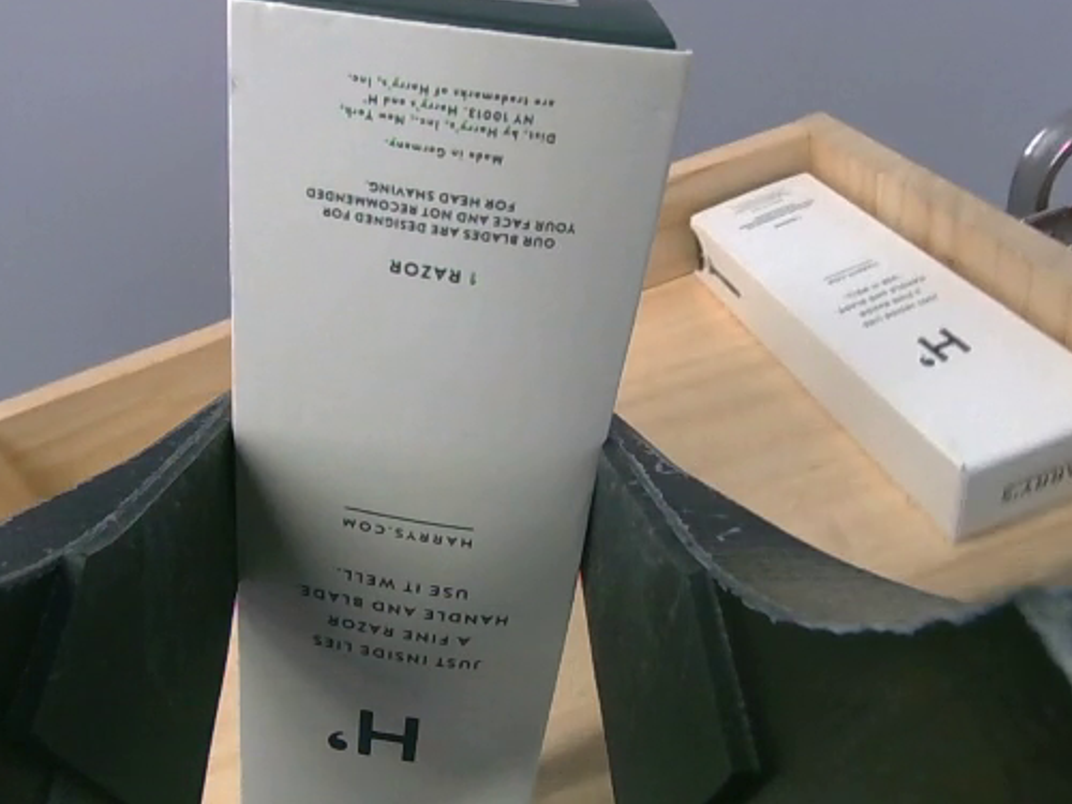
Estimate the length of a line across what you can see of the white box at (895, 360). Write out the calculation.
True size: about 6.8 cm
Endpoints: (847, 432), (955, 273)
Apparent size = sqrt((955 - 847)^2 + (432 - 273)^2) = 192 px
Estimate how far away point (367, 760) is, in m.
0.14
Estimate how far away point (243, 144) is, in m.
0.10
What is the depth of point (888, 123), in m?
0.57
